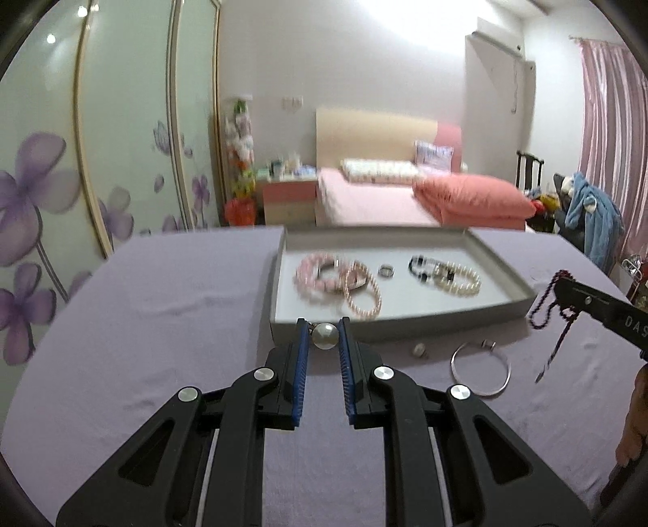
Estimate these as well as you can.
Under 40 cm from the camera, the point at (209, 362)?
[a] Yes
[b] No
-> [a]
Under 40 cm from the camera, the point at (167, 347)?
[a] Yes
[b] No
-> [a]
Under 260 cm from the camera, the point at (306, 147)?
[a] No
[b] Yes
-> [b]
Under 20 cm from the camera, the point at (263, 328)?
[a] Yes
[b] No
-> [b]
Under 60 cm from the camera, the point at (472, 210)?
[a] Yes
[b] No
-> [b]
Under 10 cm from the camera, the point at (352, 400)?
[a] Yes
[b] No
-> [a]
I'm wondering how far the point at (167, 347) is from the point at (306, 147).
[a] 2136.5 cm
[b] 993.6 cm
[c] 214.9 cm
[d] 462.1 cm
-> [c]
